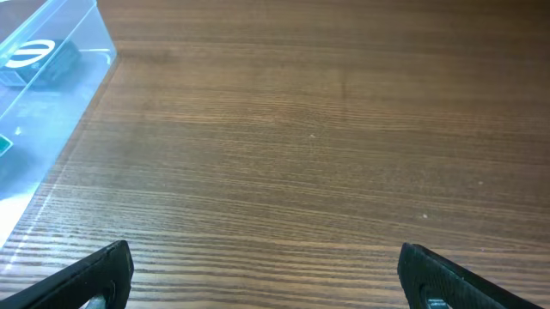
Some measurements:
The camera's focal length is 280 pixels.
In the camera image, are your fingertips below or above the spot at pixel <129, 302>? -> In the camera image, the fingertips are above the spot at pixel <129, 302>.
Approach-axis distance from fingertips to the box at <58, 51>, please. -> It's 196 millimetres.
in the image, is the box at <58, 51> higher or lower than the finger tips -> In the image, the box at <58, 51> appears higher than the finger tips.
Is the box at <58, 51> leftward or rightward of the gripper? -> Left for the box at <58, 51>.
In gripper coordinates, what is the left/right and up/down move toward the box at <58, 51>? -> Go 198 millimetres left and 51 millimetres up.
